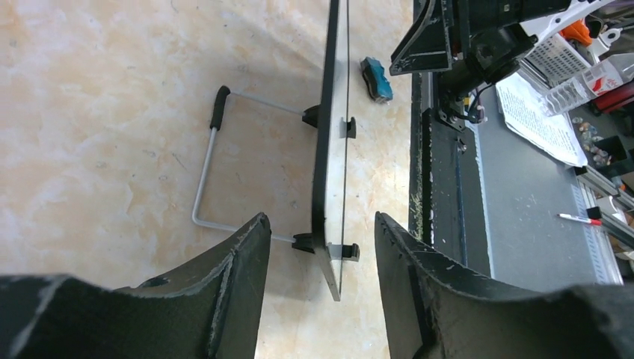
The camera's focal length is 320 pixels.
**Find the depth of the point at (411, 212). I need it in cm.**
44.0

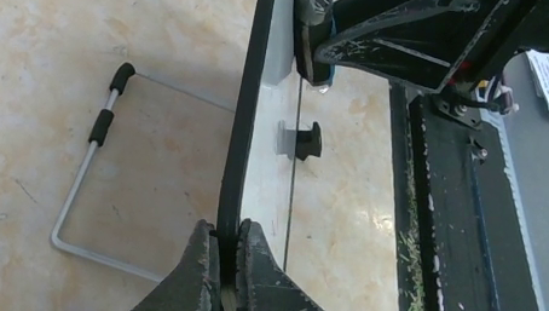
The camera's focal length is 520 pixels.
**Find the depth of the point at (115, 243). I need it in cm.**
31.1

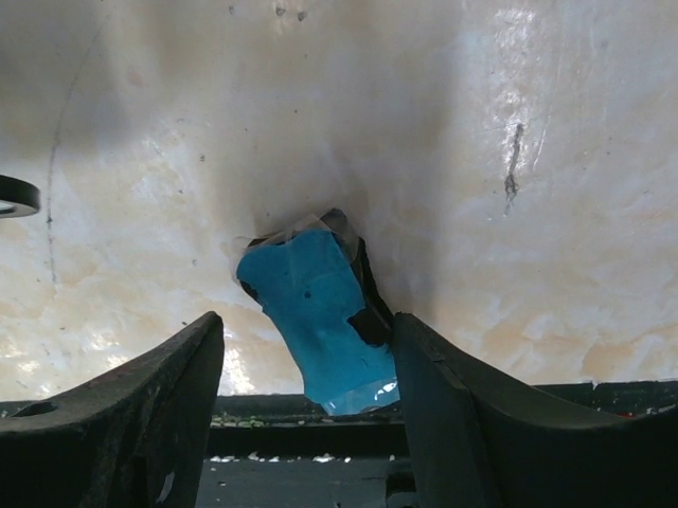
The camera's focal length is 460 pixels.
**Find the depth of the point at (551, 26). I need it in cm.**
11.4

